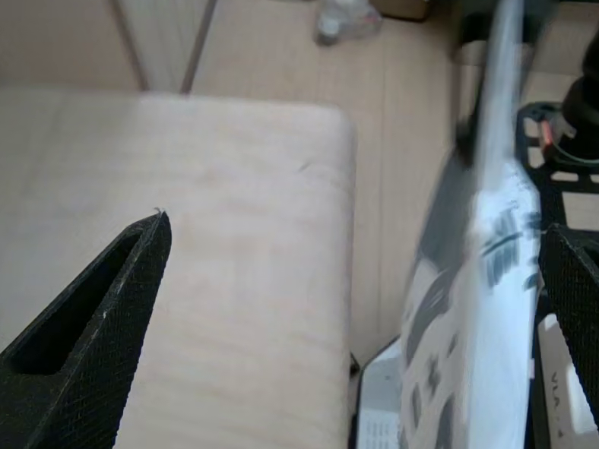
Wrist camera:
the point at (340, 247) range from camera (cm)	38
sensor-to-point at (381, 52) distance (cm)	162
closer to viewer the point at (565, 195) vs the point at (185, 77)	point at (565, 195)
line length the point at (185, 77) to the point at (120, 108) (cm)	120
distance from camera to the point at (120, 108) (cm)	44
sensor-to-point at (44, 219) distance (cm)	39
